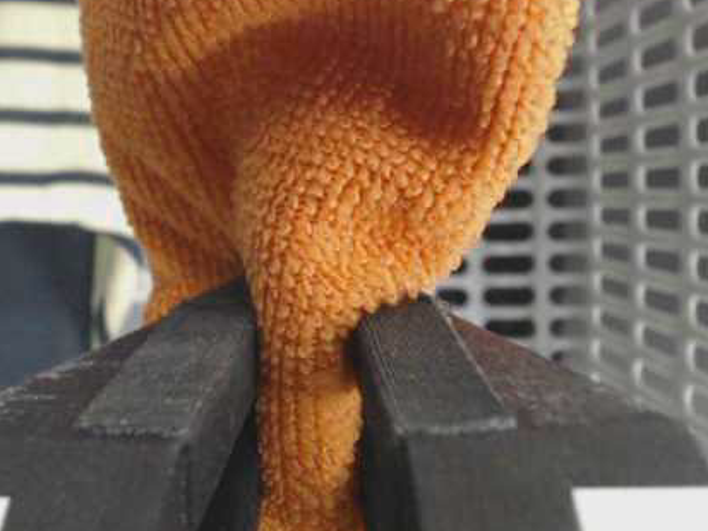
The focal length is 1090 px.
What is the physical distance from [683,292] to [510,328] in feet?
0.38

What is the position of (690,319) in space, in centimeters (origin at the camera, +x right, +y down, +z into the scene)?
(11.1, 1.8, 36.2)

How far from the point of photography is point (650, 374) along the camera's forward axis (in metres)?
0.39

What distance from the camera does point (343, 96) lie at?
0.13m

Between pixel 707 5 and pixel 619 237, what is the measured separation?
0.10 metres

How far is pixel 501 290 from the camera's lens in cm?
47.3

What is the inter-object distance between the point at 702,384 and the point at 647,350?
41 millimetres

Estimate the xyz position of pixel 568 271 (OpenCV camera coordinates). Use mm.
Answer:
(91, 3, 466)

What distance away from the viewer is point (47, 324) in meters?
0.40

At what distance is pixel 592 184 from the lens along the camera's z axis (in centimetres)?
44.0

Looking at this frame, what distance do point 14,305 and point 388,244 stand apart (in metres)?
0.30

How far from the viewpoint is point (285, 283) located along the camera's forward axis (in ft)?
0.41

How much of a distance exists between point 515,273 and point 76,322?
0.19m

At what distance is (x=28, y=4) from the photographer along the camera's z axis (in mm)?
347

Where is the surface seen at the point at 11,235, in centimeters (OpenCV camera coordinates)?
(-12.6, -1.1, 39.8)

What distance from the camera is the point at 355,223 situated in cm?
12.7

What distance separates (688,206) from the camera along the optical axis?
0.36 metres
